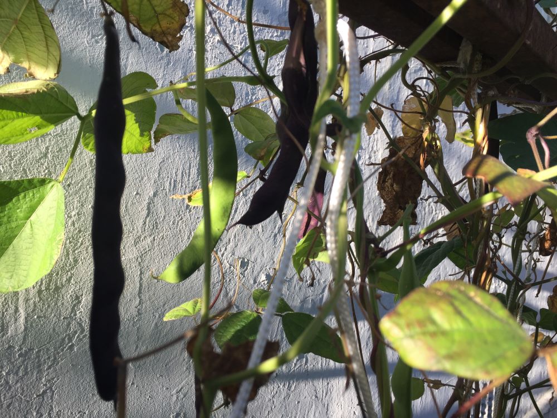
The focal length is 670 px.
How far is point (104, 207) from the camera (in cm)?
28.9
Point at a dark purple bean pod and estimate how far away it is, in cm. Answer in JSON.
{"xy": [108, 222], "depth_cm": 29.1}
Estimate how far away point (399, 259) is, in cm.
35.7
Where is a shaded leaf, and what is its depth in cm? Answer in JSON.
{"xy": [457, 331], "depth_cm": 24.8}
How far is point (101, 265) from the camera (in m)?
0.288
